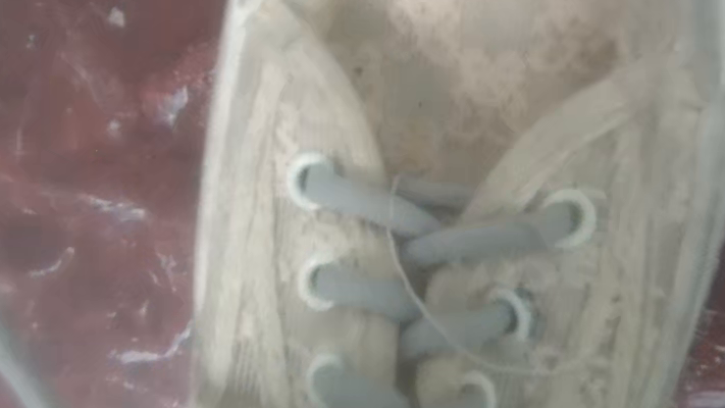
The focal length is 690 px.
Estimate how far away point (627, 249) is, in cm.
10.8
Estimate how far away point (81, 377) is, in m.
0.186
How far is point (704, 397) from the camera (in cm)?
14.8
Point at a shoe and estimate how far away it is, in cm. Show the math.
Location: (493, 19)
Edge pixels: (199, 206), (712, 277)
Span in pixels = sqrt((712 - 199)**2 + (277 - 206)**2) = 518 px
Physical span ~ 8.7 cm
Depth = focal length * physical span / span in pixels = 690 * 8.7 / 518 = 11.6 cm
